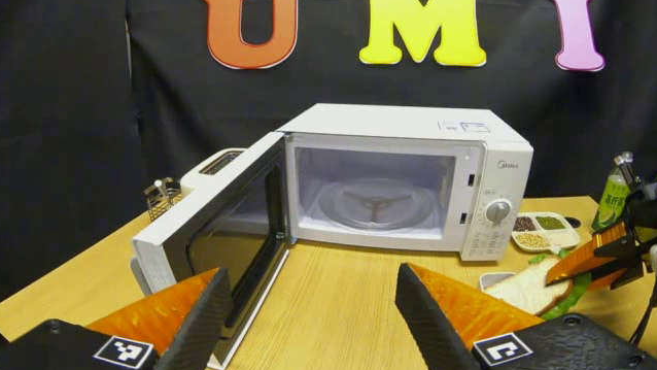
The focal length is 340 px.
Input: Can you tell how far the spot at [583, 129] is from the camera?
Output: Somewhere near 0.756m.
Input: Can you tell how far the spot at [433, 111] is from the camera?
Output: Somewhere near 0.661m.
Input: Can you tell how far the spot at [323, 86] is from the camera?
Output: Somewhere near 0.863m.
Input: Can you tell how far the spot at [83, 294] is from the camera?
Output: Somewhere near 0.414m.
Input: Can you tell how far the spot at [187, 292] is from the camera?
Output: Somewhere near 0.127m.
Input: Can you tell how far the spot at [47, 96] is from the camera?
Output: Somewhere near 0.632m.
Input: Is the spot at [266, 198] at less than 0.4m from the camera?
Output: No.
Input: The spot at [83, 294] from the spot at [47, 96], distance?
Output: Close to 0.638m.
